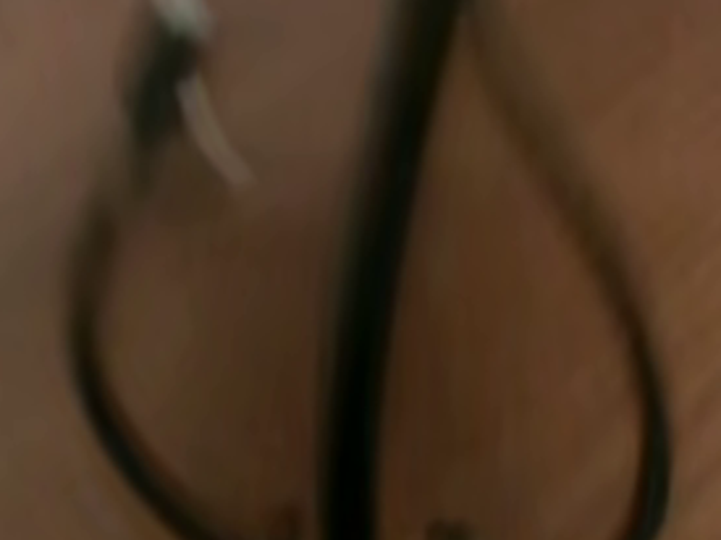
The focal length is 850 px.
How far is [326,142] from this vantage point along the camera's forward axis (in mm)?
216

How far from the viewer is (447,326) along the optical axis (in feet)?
0.63

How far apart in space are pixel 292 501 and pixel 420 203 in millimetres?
76

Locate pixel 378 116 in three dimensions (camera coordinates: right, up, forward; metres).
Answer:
(0.005, 0.039, 0.218)

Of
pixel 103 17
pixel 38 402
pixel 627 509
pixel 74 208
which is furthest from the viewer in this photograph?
pixel 103 17

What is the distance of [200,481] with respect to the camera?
0.18 meters

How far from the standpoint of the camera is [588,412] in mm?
181

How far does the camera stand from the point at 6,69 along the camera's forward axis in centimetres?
24.2

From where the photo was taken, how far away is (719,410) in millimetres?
179

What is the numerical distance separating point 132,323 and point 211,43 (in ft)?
0.28

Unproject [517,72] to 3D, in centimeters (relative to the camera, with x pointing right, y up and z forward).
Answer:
(4.0, 5.0, 22.0)

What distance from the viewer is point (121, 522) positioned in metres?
0.18

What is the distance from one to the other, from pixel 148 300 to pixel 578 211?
10.4 centimetres

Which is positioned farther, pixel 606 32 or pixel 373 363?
pixel 606 32

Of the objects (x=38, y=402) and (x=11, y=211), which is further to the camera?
(x=11, y=211)

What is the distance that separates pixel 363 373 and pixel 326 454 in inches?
0.78

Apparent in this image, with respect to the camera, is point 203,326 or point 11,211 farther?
point 11,211

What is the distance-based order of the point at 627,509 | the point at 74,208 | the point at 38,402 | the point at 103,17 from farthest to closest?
the point at 103,17 > the point at 74,208 > the point at 38,402 > the point at 627,509

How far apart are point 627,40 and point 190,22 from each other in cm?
11.8

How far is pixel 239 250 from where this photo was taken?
206 mm

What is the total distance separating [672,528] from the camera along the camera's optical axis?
17.0cm

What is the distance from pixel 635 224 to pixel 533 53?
0.05m

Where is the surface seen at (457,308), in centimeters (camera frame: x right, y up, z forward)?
(2.2, -0.9, 19.4)
